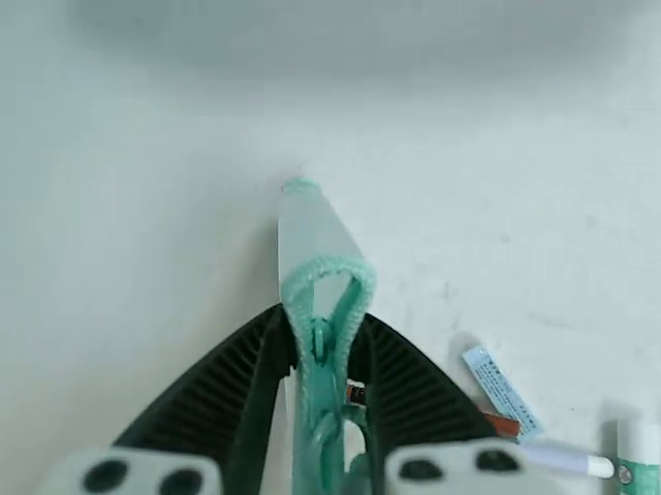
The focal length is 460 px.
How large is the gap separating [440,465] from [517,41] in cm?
28.3

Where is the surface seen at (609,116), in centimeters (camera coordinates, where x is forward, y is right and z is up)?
(27.5, 15.8, 7.8)

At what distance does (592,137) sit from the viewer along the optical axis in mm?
275

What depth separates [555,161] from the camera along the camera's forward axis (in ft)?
0.91

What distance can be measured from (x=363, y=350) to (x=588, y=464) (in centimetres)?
20.5

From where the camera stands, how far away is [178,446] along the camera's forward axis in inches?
3.17

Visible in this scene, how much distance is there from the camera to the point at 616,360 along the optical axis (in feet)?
0.86

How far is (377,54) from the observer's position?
0.993ft

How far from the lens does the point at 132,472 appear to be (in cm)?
7.3

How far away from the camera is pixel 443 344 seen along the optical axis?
0.28m

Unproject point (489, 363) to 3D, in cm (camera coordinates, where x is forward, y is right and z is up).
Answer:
(26.3, 8.3, -6.5)

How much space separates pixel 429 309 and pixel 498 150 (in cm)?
10.6

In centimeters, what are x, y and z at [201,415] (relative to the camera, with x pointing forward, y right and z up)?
(8.7, -2.6, -3.1)

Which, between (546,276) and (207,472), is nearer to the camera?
(207,472)

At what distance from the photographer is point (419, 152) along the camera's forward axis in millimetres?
291

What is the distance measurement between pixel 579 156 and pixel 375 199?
0.12 metres

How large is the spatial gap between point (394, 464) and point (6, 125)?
389 millimetres

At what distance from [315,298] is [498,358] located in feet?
0.58

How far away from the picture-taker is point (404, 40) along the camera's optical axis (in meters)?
0.30

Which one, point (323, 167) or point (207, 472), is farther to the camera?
point (323, 167)
